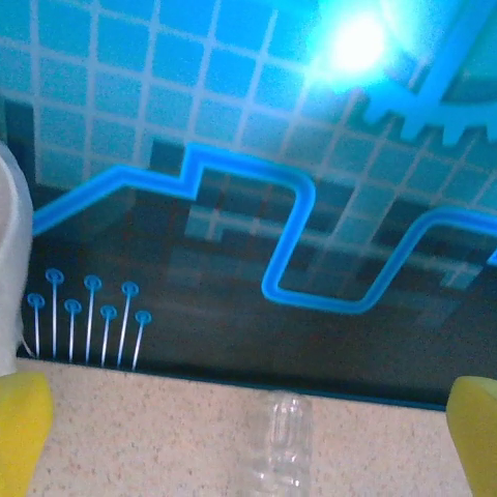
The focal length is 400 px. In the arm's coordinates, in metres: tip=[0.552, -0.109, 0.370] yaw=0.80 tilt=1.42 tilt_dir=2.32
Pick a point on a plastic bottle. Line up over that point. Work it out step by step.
Plastic bottle: pixel (276, 461)
Spot straight below the gripper: below the image
Gap right in the image ≈ 0.120 m
Gap up in the image ≈ 0.135 m
Image right, in the arm's axes = (cos(yaw), sin(yaw)) = (cos(0.80), sin(0.80)) = (0.697, 0.717)
Image up, in the arm's axes = (-sin(yaw), cos(yaw)) = (-0.717, 0.697)
Move = gap right × image right + gap up × image up = 0.120 × (0.697, 0.717) + 0.135 × (-0.717, 0.697) = (-0.013, 0.180) m
Goal = tip + move = (0.552, -0.109) + (-0.013, 0.180) = (0.539, 0.071) m
Distance to move = √((-0.013)² + 0.180²) = 0.180 m
Lined up to begin with (within 0.02 m)? 0.180 ≥ 0.02, so no
